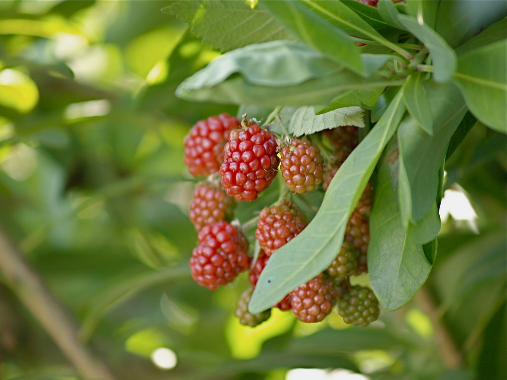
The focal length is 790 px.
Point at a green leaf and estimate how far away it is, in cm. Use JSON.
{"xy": [326, 219], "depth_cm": 19.9}
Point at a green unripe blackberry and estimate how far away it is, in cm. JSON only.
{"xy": [358, 305], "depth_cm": 24.1}
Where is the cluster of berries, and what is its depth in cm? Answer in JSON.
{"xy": [277, 223], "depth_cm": 23.1}
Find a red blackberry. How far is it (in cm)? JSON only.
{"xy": [249, 162], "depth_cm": 22.3}
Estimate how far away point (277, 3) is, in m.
0.187
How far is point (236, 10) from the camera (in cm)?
22.9
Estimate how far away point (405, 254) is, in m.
0.215
